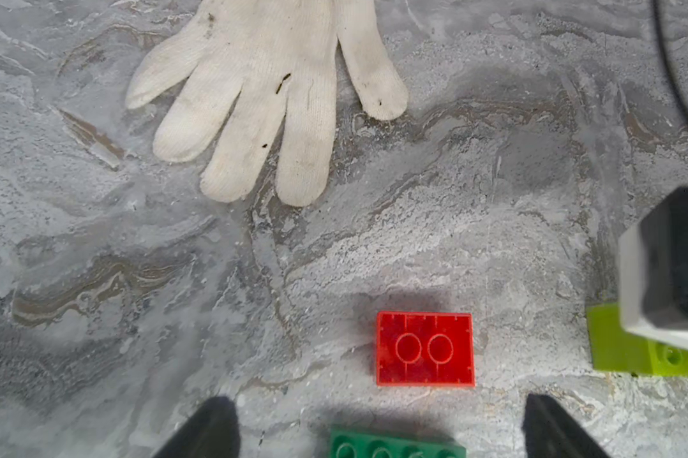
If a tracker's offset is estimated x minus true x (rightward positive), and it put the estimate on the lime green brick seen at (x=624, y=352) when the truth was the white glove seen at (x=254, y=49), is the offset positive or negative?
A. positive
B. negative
A

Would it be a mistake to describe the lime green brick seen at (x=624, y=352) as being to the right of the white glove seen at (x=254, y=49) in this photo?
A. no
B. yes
A

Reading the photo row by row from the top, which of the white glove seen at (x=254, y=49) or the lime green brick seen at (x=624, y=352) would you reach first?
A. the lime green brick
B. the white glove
B

